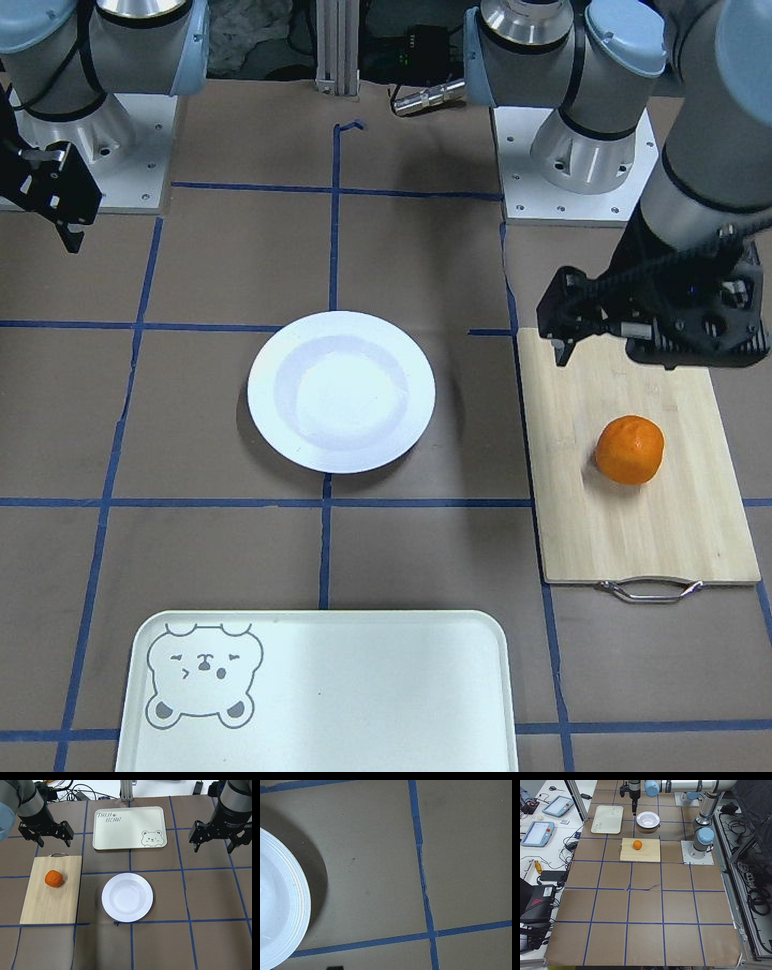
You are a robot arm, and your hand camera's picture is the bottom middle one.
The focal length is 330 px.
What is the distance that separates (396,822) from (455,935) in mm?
188

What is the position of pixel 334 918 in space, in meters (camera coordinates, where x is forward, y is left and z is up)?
(0.496, 0.074, -0.062)

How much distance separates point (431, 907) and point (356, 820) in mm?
163

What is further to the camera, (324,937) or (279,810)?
(324,937)

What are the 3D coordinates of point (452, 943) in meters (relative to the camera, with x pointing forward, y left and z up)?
(0.499, -0.098, -0.102)

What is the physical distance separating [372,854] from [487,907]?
18.4 centimetres

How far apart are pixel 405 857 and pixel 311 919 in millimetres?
163

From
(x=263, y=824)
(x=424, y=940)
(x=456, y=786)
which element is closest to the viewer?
(x=456, y=786)

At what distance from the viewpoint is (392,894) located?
0.48 m

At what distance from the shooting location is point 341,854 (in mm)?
468

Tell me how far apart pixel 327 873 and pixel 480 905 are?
8.82 inches

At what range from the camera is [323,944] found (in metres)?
0.51

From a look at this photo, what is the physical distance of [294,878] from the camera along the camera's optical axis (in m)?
0.45

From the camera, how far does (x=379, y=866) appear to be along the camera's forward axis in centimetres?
47.0

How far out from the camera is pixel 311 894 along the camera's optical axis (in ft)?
1.60

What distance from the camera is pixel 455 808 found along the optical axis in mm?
440

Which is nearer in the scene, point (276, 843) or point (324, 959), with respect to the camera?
point (276, 843)

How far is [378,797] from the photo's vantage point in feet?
1.45

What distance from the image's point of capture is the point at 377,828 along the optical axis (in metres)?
0.46

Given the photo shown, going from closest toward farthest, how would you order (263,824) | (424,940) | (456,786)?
1. (456,786)
2. (263,824)
3. (424,940)

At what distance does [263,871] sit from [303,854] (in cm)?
5.8

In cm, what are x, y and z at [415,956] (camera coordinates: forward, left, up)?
(50.7, -4.4, -12.2)

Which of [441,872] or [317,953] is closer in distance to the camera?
[441,872]
